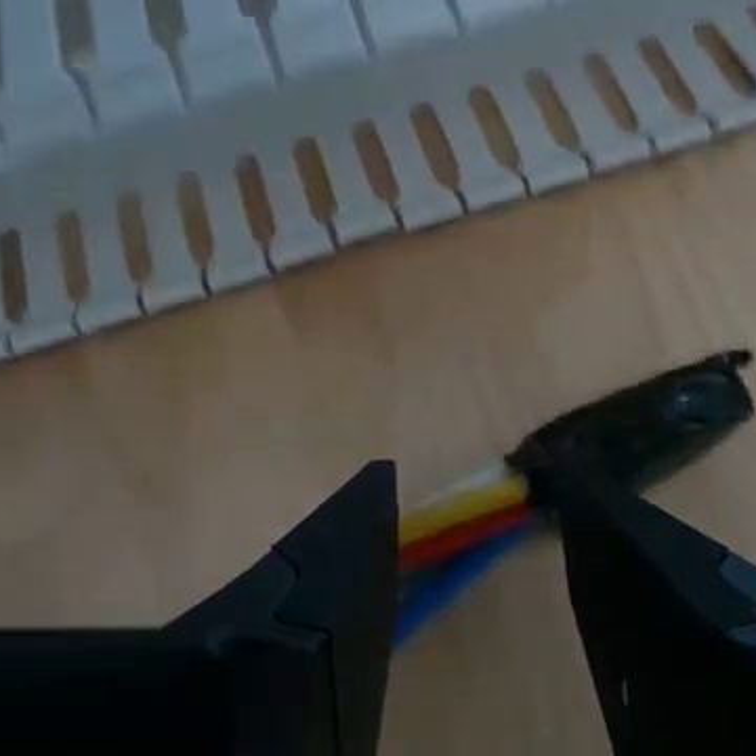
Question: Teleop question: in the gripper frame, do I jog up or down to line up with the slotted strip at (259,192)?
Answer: up

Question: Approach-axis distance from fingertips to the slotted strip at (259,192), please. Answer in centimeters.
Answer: 6.0

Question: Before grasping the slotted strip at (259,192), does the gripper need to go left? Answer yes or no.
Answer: Yes

